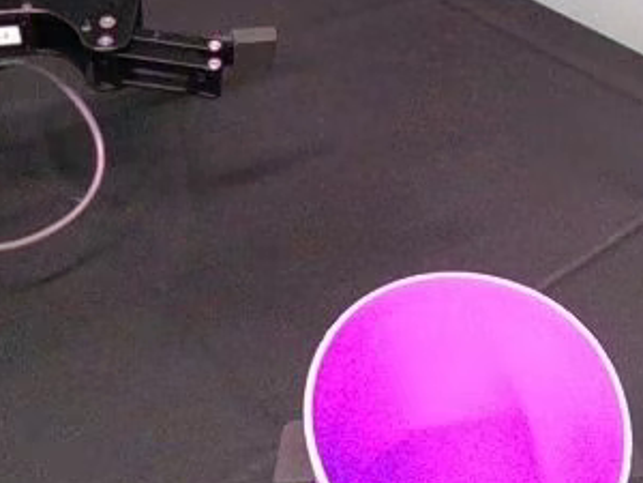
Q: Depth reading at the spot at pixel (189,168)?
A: Roughly 459 mm.
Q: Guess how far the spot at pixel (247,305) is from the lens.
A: About 380 mm.
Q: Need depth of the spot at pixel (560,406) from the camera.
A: I'd estimate 174 mm.
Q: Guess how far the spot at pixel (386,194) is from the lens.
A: It's 436 mm away.
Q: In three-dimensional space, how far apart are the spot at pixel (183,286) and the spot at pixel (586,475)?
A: Just about 251 mm.
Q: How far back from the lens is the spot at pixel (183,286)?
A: 390 mm, roughly.
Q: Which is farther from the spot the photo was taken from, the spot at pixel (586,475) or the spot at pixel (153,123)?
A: The spot at pixel (153,123) is further away.
